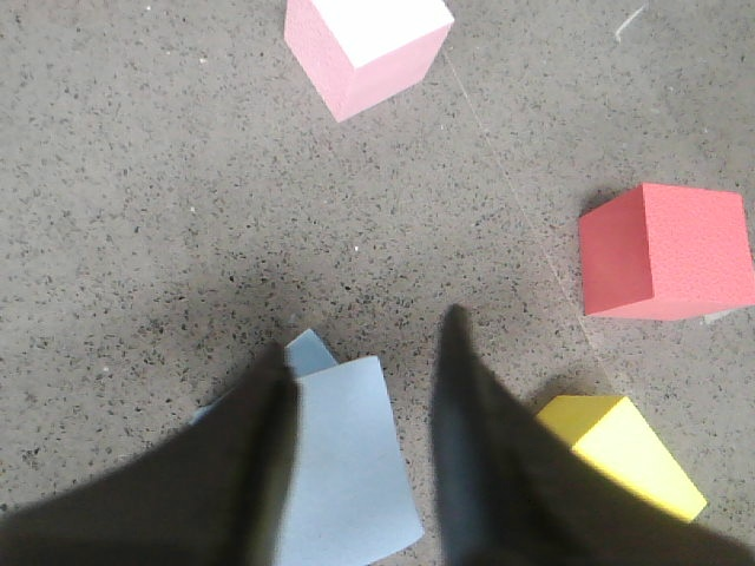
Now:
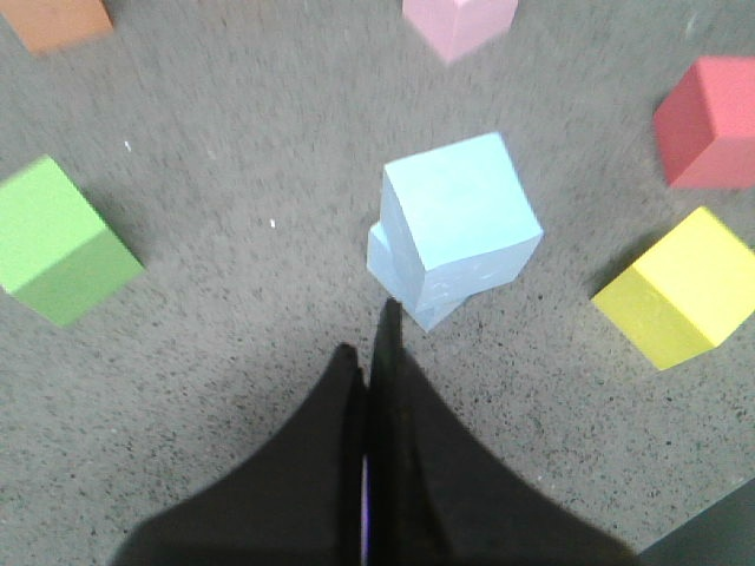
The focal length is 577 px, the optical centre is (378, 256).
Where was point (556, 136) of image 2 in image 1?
[463, 237]
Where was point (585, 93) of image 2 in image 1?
[504, 181]
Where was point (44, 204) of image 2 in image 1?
out of view
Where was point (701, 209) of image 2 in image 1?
[627, 399]
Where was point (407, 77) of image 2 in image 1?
[282, 136]
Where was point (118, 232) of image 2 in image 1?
out of view
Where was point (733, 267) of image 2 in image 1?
[655, 482]
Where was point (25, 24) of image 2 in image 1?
out of view
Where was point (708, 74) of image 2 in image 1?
[653, 210]
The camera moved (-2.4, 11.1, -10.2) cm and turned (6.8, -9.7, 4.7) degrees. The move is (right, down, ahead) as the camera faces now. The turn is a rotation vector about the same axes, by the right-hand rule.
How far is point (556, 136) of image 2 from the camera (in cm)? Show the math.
Same point in image 1: (463, 237)
Lens distortion: small
Corrected for the turn = (463, 237) rotated by (-6.8, 9.7, -4.7) degrees = (568, 295)
Parallax in y = 295 - 136 = 159 px
Pixels from centre = 295 - 256 = 39 px
Depth = (focal length · move down - pixels from centre · move ahead) / parallax = (577 · 11.1 - 39 · (-10.2)) / 159 = (6404.7 - (-397.8)) / 159 = 6802.5 / 159 = 42.8 cm
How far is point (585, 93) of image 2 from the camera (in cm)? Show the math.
Same point in image 1: (504, 181)
Lens distortion: small
Corrected for the turn = (504, 181) rotated by (-6.8, 9.7, -4.7) degrees = (605, 233)
Parallax in y = 233 - 93 = 140 px
Pixels from centre = 233 - 256 = -23 px
Depth = (focal length · move down - pixels from centre · move ahead) / parallax = (577 · 11.1 - (-23) · (-10.2)) / 140 = (6404.7 - 234.6) / 140 = 6170.1 / 140 = 44.1 cm
